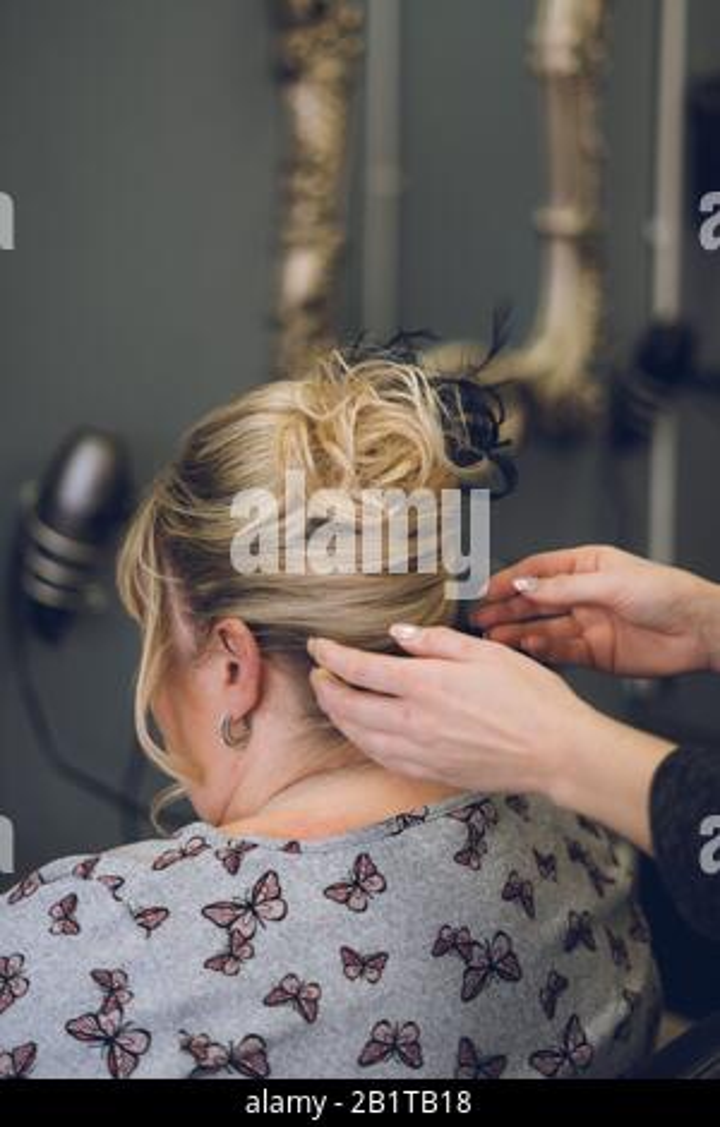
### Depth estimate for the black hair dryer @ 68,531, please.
1.91 meters

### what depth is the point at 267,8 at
2.10 meters

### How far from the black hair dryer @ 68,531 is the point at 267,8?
0.58 meters

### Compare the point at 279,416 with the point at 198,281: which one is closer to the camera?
the point at 279,416

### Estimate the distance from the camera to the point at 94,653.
1.95 meters

